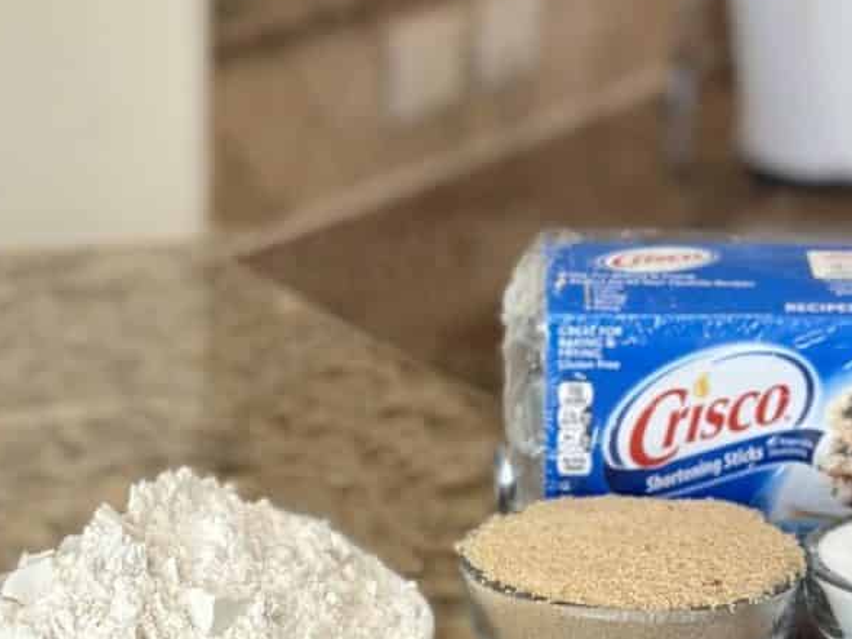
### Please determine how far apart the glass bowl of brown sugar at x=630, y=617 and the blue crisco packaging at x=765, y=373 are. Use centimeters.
My estimate is 11.3 centimetres.

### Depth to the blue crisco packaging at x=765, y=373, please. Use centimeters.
94.7 centimetres.

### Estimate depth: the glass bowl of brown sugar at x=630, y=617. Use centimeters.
The depth is 86.9 centimetres.

